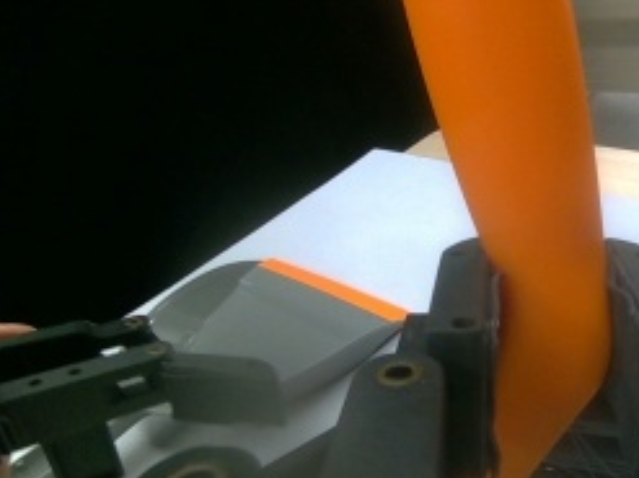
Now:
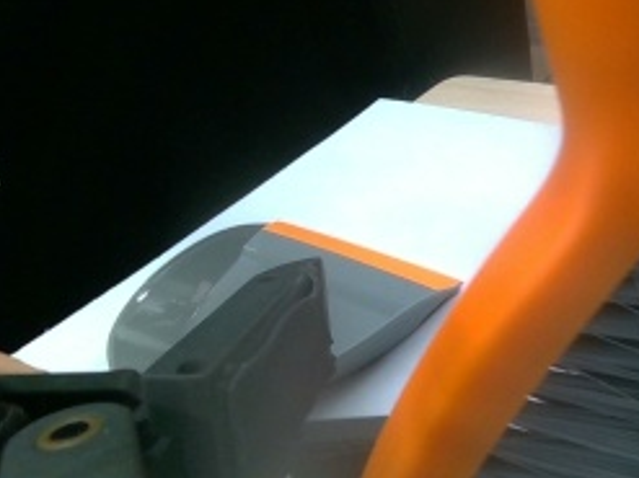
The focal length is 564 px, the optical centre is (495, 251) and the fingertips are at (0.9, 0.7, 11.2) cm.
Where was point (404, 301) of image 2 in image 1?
[361, 328]
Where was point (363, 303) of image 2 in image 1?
[325, 329]
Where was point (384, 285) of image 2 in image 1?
[346, 314]
